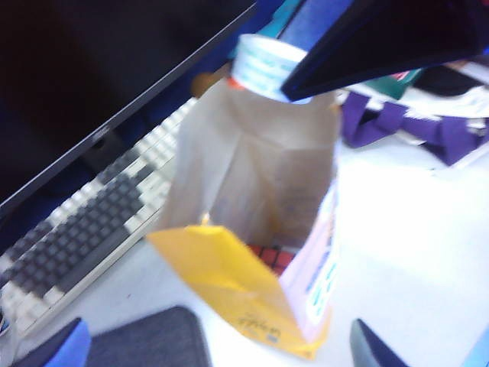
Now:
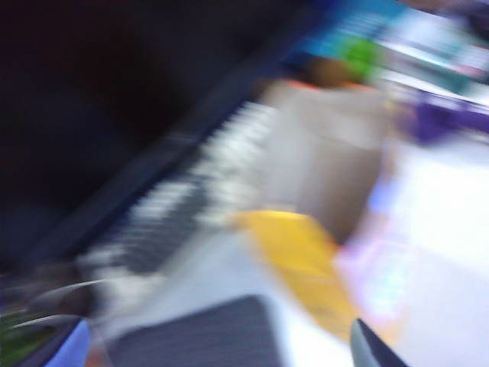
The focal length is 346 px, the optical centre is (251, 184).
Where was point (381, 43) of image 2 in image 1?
hidden
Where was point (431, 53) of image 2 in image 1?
hidden
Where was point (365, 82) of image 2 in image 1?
hidden
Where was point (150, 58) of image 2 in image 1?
[63, 42]
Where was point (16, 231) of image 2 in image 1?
out of view
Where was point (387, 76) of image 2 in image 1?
hidden
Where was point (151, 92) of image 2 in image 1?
[65, 81]
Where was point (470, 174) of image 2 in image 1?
[402, 174]
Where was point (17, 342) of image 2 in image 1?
out of view
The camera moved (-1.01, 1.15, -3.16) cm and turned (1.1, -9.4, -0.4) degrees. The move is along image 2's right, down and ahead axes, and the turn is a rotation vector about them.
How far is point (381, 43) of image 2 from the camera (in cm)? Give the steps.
Match in image 1: hidden, so can't triangulate
Depth by eye ≈ 55.2 cm
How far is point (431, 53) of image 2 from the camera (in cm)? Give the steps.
Match in image 1: hidden, so can't triangulate
Depth by eye ≈ 51.6 cm
